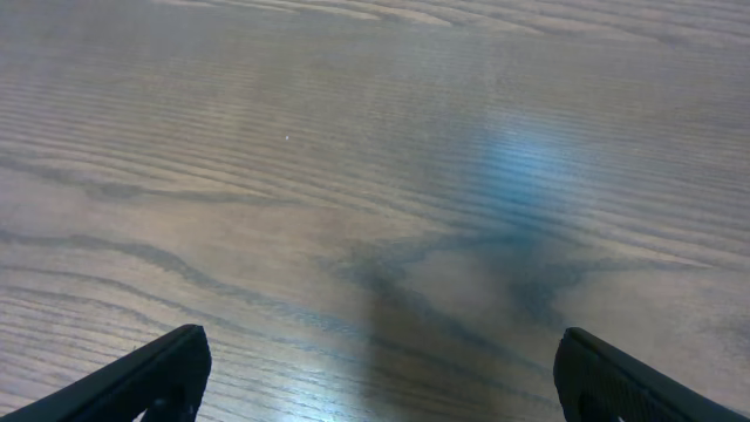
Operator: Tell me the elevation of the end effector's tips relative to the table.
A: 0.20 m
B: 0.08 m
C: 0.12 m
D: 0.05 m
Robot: C: 0.12 m
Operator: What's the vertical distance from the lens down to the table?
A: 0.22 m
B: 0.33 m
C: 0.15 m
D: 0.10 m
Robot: A: 0.22 m
